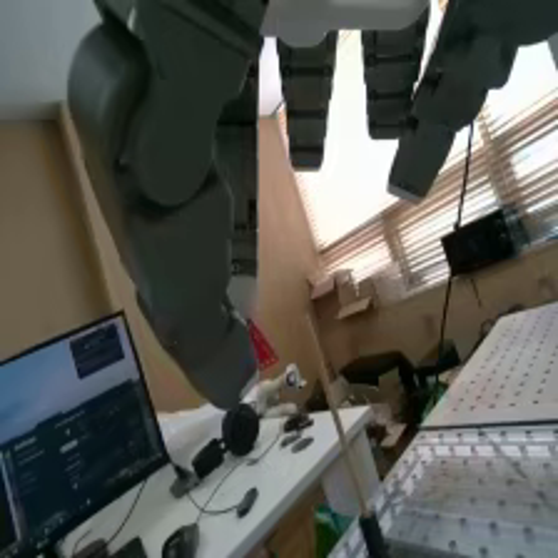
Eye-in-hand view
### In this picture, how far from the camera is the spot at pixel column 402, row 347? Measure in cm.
Looks like 302 cm.

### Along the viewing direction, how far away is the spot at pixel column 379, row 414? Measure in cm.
Estimated at 231 cm.

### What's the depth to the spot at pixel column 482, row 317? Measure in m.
Roughly 2.49 m.

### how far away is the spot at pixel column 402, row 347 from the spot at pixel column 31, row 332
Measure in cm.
About 284 cm, straight-line.

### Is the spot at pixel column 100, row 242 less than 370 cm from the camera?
yes

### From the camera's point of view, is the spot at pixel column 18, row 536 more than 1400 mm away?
no

